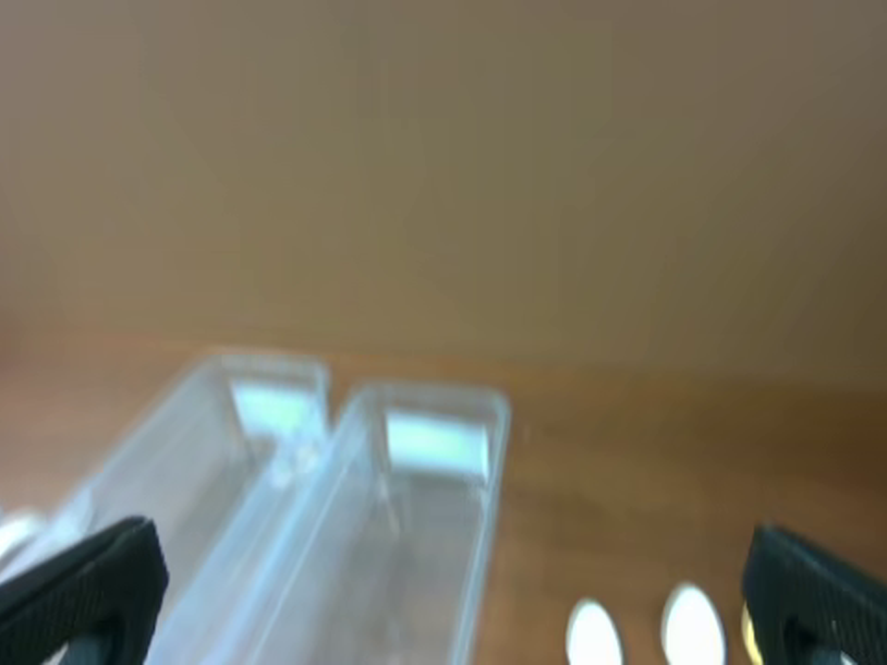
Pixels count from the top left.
Input: In the wrist camera image, does the gripper need to move up or down to point straight at the white spoon seen at [592, 636]?
Output: down
Input: how far in front of the tool tip is the white spoon seen at [592, 636], along the approach
Use cm.
Output: 21.0 cm
Input: Determine whether the white spoon seen at [592, 636] is positioned to the right of the gripper in the frame.
Output: yes
